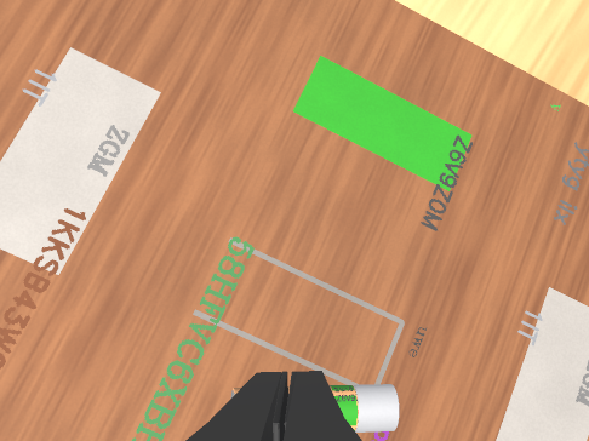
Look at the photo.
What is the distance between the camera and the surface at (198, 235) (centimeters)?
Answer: 21 cm
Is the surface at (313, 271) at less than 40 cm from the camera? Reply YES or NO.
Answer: YES
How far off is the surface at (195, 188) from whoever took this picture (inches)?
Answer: 8 in
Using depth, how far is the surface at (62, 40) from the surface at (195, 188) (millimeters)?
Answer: 64 mm
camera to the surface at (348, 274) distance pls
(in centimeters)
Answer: 22 cm
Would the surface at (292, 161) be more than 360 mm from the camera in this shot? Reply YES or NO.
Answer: NO
